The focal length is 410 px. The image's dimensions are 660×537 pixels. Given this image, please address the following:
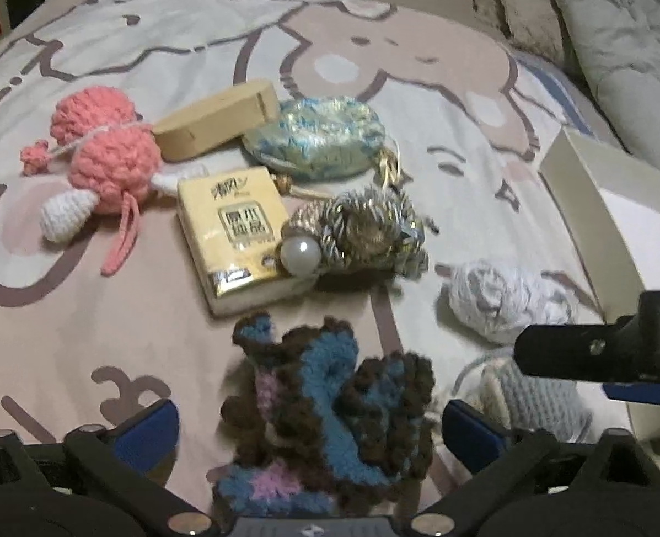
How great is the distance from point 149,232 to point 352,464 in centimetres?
16.5

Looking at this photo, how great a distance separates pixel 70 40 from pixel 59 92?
12.5cm

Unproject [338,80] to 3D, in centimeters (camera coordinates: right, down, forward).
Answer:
(1.0, -17.9, 36.3)

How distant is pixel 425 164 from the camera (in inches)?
12.34

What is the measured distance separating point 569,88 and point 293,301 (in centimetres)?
70.3

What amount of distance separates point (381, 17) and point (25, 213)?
0.507 m

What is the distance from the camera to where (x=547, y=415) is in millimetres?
153

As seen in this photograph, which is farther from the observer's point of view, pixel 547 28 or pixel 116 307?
pixel 547 28

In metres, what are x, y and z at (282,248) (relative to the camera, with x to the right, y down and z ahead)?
(-0.021, -0.009, 0.186)

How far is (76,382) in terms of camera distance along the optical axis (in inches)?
5.94

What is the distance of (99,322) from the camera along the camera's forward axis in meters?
0.171

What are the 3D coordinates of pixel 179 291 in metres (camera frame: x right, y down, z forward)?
(-0.074, 0.011, 0.193)

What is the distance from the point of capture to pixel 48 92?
27.6 cm

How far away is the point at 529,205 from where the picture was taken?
12.23 inches

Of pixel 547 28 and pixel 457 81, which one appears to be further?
pixel 547 28

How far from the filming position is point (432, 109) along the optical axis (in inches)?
14.52

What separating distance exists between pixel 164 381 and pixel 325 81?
0.990 ft

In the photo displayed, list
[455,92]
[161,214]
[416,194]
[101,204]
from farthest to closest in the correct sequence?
[455,92] > [416,194] > [161,214] > [101,204]

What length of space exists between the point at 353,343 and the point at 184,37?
15.52 inches

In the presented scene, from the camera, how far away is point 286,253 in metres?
0.184

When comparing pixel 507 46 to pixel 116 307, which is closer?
pixel 116 307

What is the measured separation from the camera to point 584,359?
113 mm

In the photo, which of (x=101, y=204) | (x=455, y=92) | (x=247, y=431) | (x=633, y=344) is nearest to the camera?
(x=633, y=344)
